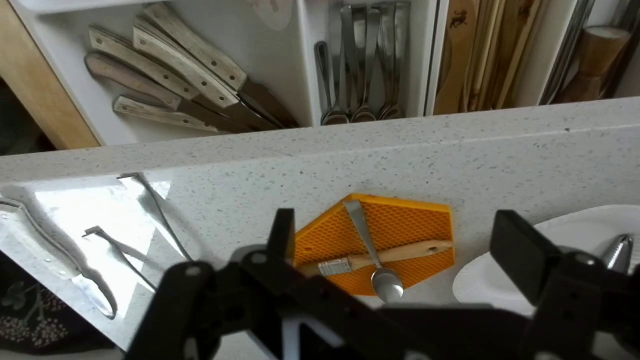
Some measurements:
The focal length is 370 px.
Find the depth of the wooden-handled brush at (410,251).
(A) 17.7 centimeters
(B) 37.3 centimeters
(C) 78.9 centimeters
(B) 37.3 centimeters
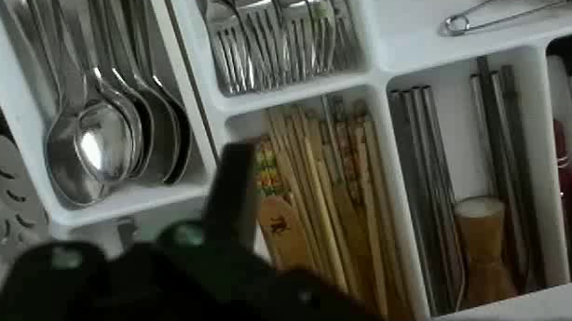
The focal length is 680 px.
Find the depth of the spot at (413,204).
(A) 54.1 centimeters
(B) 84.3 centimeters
(A) 54.1 centimeters
